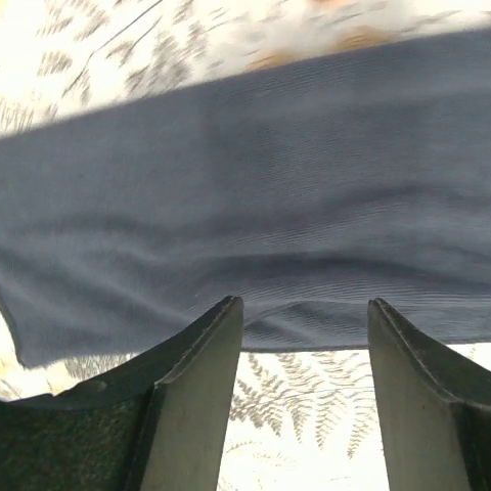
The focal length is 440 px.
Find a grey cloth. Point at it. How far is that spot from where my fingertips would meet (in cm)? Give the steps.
Where the fingertips would meet: pixel (304, 307), depth ≈ 14.9 cm
Grey cloth: pixel (486, 176), depth ≈ 19.9 cm
Ahead = object depth - fingertip depth = 19.9 - 14.9 = 5.0 cm
Right of the fingertips ≈ 8.1 cm
Down from the fingertips ≈ -5.3 cm
Straight-line distance = sqrt(ahead^2 + right^2 + down^2) = sqrt(5.0^2 + 8.1^2 + (-5.3)^2) = 10.9 cm
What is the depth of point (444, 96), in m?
0.19
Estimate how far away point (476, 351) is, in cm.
22.4
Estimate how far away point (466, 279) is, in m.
0.21
